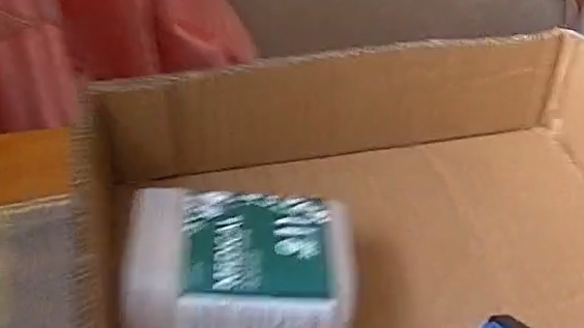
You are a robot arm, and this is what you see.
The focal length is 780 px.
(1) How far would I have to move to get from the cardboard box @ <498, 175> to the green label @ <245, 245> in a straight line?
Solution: They're about 6.3 inches apart.
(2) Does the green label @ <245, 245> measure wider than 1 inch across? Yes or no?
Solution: yes
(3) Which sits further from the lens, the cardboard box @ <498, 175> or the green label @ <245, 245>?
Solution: I'd go with the cardboard box.
